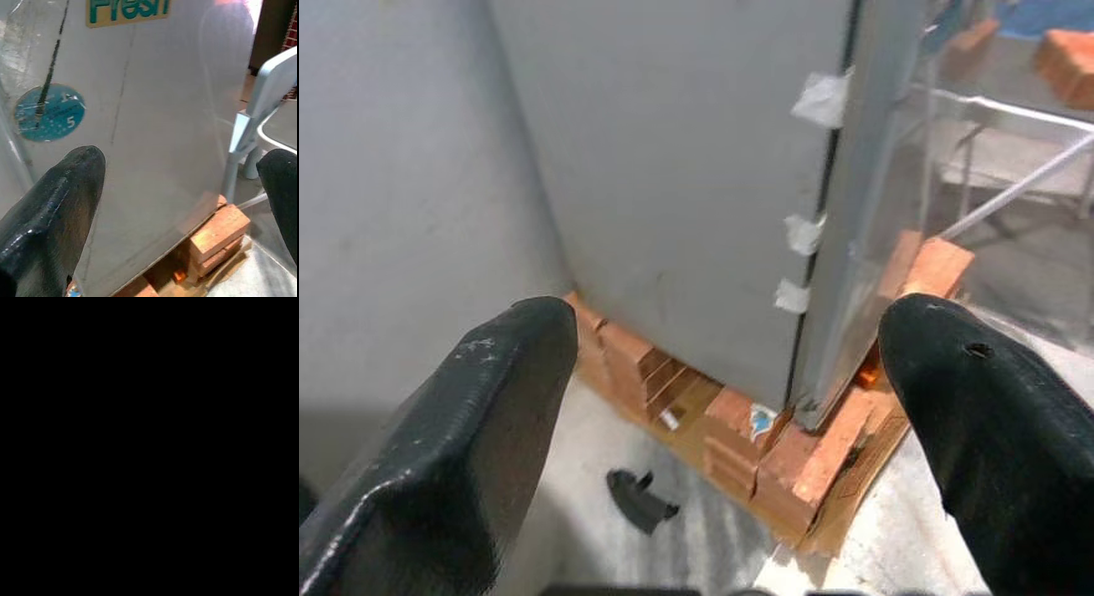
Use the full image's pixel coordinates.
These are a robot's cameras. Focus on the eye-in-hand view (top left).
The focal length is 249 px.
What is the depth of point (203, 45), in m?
0.38
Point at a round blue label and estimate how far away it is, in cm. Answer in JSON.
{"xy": [47, 113], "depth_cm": 26.0}
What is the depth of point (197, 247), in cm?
70.9
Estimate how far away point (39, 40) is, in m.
0.22
